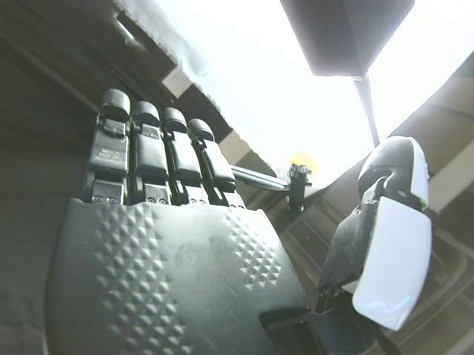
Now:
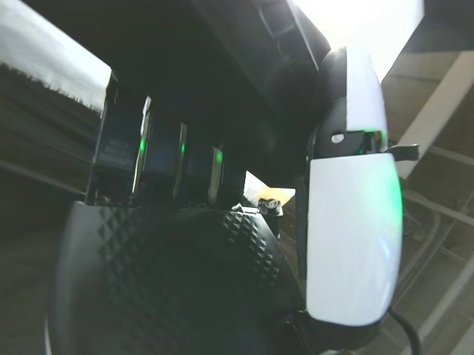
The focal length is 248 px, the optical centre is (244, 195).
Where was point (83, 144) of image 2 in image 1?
[135, 100]
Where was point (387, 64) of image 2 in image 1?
[440, 80]
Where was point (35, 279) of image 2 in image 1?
[69, 195]
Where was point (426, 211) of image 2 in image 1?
[452, 252]
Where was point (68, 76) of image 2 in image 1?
[146, 13]
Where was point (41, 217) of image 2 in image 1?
[86, 147]
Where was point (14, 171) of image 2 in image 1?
[74, 99]
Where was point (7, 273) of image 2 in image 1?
[47, 181]
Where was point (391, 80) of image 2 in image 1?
[439, 114]
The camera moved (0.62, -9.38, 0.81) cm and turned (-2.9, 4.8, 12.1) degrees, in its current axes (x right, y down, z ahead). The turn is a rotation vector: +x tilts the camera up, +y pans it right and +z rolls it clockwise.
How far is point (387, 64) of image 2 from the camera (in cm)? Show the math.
In image 1: (440, 80)
Lens distortion: too large to triangulate
Depth by eye ≈ 71.5 cm
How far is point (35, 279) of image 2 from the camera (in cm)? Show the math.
In image 1: (69, 195)
Lens distortion: too large to triangulate
Depth by eye ≈ 40.6 cm
